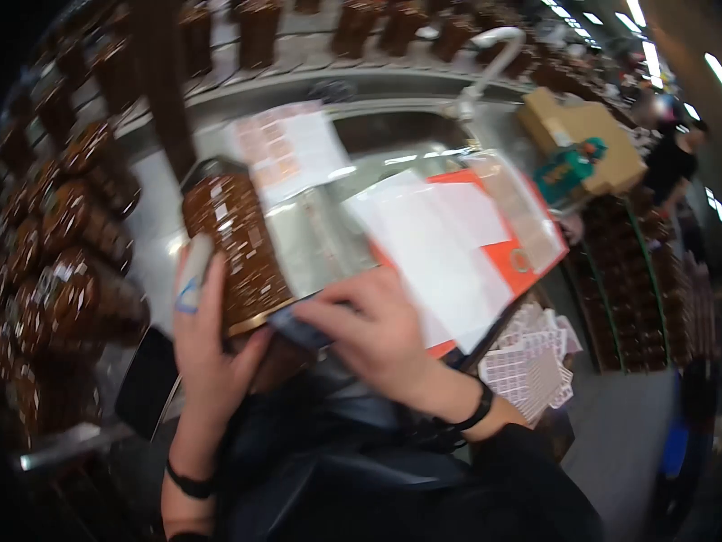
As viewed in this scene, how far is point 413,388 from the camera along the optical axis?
218 mm

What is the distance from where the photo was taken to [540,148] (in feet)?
2.102

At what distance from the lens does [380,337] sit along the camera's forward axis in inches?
7.76

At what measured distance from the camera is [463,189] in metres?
0.484

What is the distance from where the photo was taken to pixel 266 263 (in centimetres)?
26.5

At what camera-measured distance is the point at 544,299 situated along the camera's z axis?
2.823ft

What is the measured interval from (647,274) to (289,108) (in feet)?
5.923

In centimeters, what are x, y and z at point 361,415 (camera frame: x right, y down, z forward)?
(-0.3, 22.1, 38.7)

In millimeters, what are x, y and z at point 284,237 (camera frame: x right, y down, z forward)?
(-109, -47, 381)

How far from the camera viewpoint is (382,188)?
45.0 cm

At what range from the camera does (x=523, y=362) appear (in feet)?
2.501

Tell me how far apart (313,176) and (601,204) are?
1552 mm

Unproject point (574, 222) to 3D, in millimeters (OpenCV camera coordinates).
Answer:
(941, -221, 957)

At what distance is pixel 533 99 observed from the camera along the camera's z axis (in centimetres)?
62.5

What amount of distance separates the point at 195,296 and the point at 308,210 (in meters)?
0.243

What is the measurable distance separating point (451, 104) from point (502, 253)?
15.55 inches

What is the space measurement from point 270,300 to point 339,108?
41.6cm
